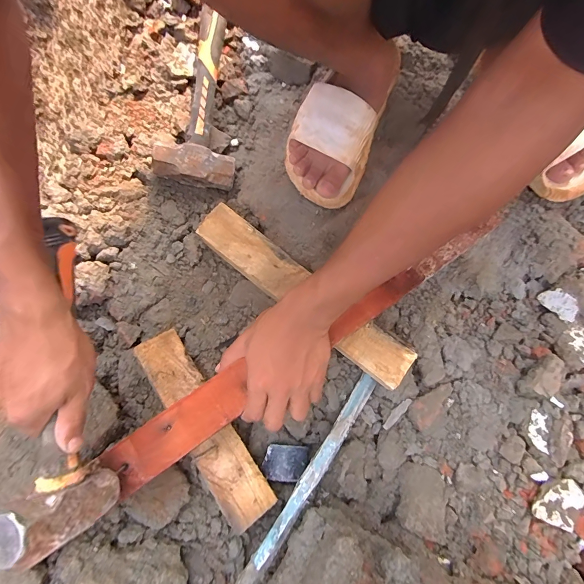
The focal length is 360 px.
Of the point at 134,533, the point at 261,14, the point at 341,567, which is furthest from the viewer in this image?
the point at 134,533

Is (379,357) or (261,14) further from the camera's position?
(379,357)

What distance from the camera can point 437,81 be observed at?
1.971ft

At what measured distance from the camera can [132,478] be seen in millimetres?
368

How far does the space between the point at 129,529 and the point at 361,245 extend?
405 millimetres

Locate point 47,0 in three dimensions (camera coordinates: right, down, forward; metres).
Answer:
(-0.282, -0.338, 0.413)

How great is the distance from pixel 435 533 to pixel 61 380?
0.430m

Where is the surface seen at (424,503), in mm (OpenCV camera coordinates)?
(161, 259, 437)

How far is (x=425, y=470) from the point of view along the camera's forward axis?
0.457 m

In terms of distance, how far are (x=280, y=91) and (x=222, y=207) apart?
244 millimetres

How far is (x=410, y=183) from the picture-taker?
28.2cm

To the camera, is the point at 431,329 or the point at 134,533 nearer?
the point at 134,533

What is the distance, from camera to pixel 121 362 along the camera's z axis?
479 millimetres

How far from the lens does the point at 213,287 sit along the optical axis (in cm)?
51.8

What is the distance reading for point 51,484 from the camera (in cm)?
29.3

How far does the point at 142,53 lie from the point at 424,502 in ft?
2.427

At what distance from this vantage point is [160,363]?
0.454 meters

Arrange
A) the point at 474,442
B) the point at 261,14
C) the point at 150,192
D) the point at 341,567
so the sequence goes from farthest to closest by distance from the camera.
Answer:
the point at 150,192 > the point at 474,442 > the point at 341,567 > the point at 261,14

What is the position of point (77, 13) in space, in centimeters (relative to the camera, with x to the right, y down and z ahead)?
(-27.2, -35.3, 45.3)

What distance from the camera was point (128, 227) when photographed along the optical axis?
1.627ft

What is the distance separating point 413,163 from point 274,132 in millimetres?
346

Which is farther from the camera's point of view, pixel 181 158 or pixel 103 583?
pixel 181 158

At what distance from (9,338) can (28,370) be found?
2.8cm
